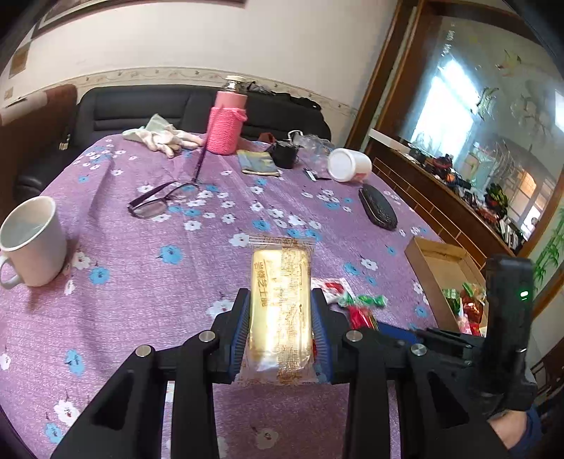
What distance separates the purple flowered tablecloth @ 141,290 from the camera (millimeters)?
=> Around 174 millimeters.
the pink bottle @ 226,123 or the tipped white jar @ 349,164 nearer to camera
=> Pretty sure it's the pink bottle.
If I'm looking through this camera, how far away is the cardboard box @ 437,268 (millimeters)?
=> I'd say 351 millimeters.
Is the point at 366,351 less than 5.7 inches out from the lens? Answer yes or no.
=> yes
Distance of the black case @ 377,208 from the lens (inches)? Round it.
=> Maybe 16 inches.
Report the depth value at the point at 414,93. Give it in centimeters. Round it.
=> 110 centimeters from the camera.
